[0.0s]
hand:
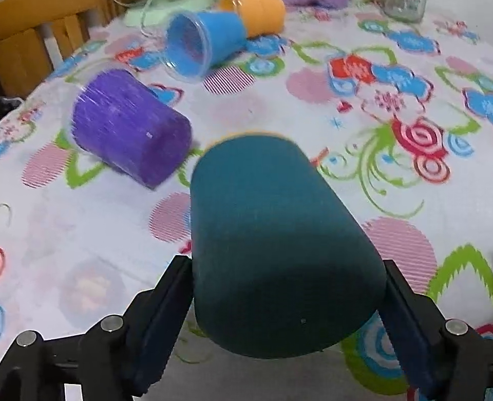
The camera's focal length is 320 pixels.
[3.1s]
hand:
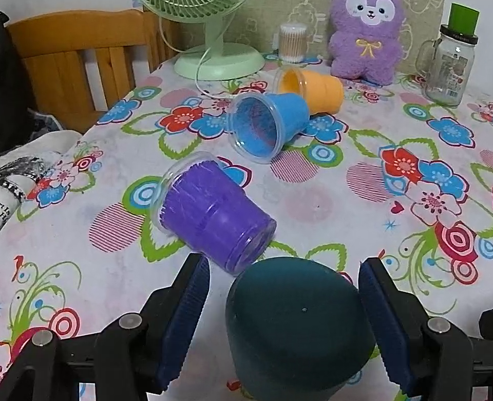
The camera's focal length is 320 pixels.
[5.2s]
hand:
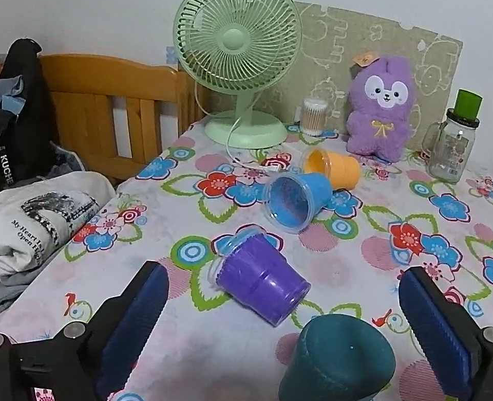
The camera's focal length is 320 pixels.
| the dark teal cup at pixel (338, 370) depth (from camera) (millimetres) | 156 |
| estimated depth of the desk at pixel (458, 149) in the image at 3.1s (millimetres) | 373 |
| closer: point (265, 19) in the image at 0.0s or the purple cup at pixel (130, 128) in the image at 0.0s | purple cup at pixel (130, 128) in the image at 0.0s |
